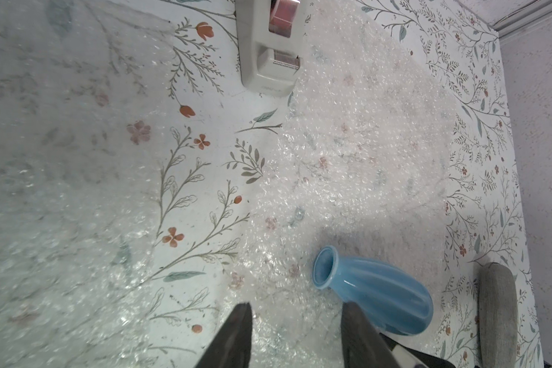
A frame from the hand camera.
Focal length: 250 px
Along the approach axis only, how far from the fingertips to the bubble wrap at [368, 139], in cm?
22.9

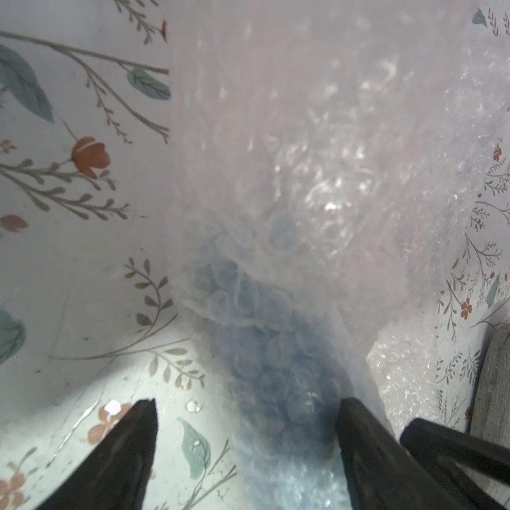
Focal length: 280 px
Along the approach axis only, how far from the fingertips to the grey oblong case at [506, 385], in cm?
11.6

